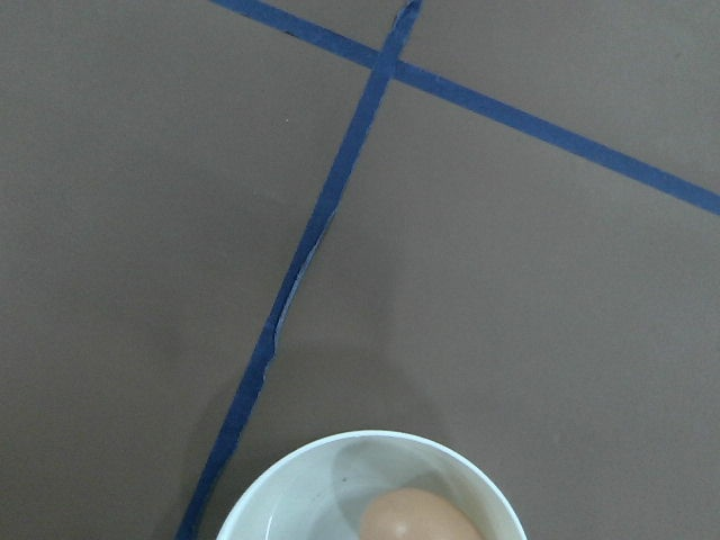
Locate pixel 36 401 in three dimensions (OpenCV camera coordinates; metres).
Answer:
(-0.143, 0.056, 0.229)

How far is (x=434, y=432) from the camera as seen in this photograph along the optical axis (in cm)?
24.1

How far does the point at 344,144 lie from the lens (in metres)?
0.249

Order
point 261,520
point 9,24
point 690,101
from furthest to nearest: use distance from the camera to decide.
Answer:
point 690,101 > point 9,24 > point 261,520

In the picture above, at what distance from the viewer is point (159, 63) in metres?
0.245

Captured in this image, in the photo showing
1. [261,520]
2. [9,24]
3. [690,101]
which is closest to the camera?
[261,520]

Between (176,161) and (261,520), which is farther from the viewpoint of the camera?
(176,161)

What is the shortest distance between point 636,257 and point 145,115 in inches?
9.60

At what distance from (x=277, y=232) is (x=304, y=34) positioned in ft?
0.315

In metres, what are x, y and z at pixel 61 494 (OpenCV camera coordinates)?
(-0.131, 0.097, 0.227)

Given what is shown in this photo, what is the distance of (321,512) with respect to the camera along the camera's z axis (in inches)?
8.95

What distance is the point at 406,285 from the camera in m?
0.246

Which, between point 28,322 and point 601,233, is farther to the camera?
point 601,233

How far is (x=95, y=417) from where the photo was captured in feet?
0.757

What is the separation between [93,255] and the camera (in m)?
0.236

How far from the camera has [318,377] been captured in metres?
0.240

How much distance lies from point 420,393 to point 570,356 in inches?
2.94

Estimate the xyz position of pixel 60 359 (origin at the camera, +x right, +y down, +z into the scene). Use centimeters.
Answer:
(-13.3, 3.8, 23.2)

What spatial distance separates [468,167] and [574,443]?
0.140 meters

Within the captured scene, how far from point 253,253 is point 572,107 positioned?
0.172 metres

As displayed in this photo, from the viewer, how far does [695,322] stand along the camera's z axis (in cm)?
25.5

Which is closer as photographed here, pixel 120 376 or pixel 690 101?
pixel 120 376

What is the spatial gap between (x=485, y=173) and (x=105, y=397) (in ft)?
0.667
